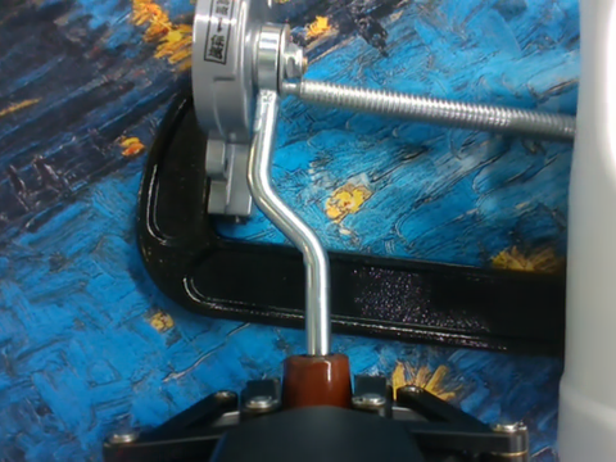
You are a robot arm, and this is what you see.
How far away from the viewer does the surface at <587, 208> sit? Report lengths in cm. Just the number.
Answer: 24
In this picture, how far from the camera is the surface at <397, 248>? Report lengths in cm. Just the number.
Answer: 32
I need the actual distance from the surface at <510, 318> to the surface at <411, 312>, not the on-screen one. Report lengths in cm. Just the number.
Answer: 5
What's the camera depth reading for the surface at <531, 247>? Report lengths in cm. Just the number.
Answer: 31
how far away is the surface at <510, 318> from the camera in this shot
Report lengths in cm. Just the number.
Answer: 31
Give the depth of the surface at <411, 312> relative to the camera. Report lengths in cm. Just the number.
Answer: 31
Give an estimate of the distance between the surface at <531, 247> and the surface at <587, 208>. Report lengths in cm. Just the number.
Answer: 8
